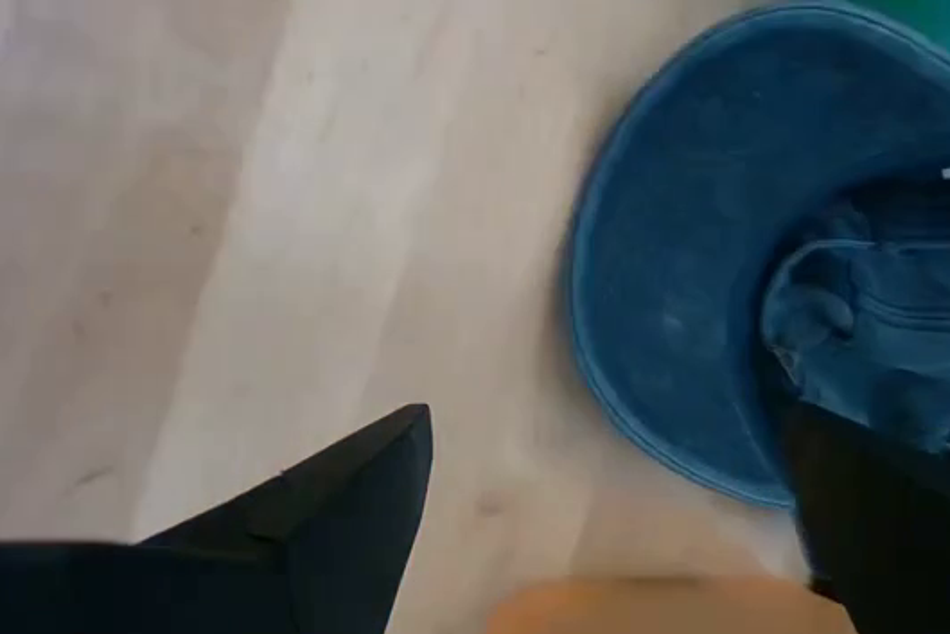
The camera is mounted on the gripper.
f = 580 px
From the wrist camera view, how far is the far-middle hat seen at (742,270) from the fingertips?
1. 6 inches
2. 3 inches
1.

